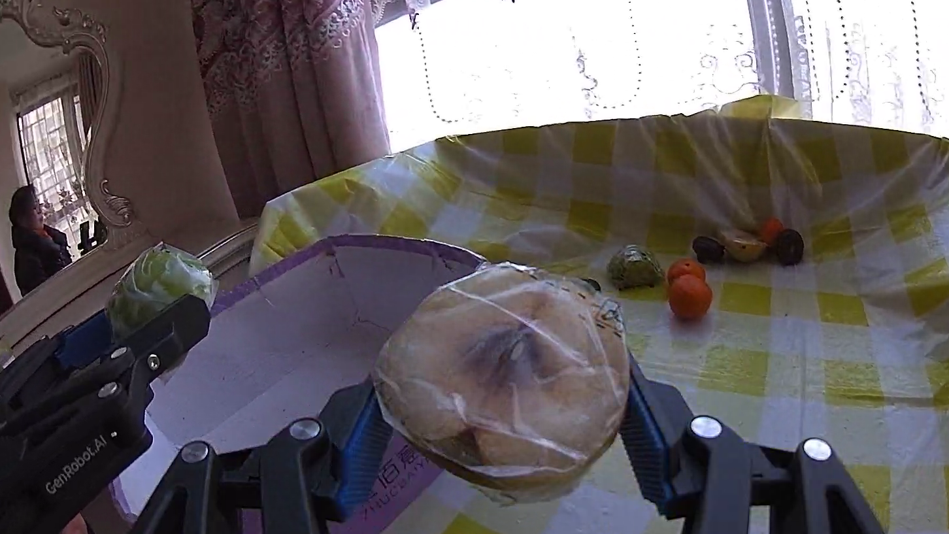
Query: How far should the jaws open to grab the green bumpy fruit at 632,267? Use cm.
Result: That'd be about 6.0 centimeters.
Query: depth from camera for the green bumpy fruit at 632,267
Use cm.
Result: The camera is 43.0 centimeters from the green bumpy fruit at 632,267.
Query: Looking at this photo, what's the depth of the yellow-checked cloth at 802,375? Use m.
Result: Somewhere near 0.255 meters.
